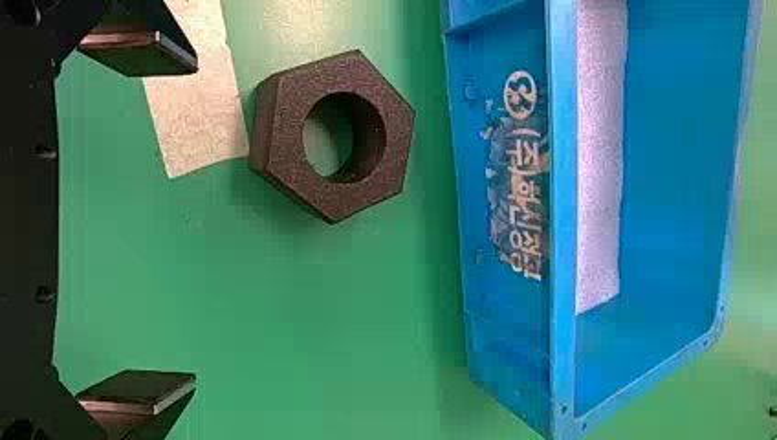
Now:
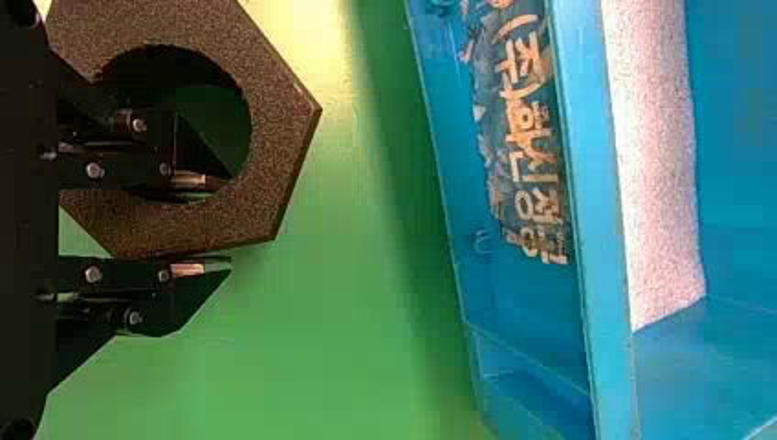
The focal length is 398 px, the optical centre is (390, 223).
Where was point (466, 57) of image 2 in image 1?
[485, 136]
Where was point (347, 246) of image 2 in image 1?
[392, 257]
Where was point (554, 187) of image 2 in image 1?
[537, 234]
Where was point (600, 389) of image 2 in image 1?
[556, 356]
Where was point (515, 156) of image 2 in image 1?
[514, 209]
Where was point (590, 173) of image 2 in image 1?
[563, 235]
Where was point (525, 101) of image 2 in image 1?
[525, 178]
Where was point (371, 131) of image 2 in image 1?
[414, 177]
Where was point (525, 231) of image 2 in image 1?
[514, 255]
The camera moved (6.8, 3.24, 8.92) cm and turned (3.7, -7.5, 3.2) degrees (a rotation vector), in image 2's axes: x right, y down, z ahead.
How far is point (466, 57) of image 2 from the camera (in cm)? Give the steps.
Match in image 1: (485, 136)
Lens distortion: small
Without the rotation = (485, 136) rotated by (-3.7, 7.5, -3.2) degrees = (536, 153)
Shift in y = 153 − 57 = 96 px
Pixels from centre = 153 − 223 = -70 px
Depth = (focal length × move down − pixels from centre × move ahead) ÷ shift = (398 × 3.24 − (-70) × 8.92) ÷ 96 = (1289.52 − (-624.4)) ÷ 96 = 1913.92 ÷ 96 = 19.9 cm
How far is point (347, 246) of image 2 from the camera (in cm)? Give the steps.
Match in image 1: (392, 257)
Lens distortion: small
Without the rotation = (392, 257) rotated by (-3.7, 7.5, -3.2) degrees = (447, 282)
Shift in x = 447 − 347 = 100 px
Pixels from centre = 447 − 390 = 57 px
Depth = (focal length × move right − pixels from centre × move ahead) ÷ shift = (398 × 6.8 − 57 × 8.92) ÷ 100 = (2706.4 − 508.44) ÷ 100 = 2197.96 ÷ 100 = 22.0 cm
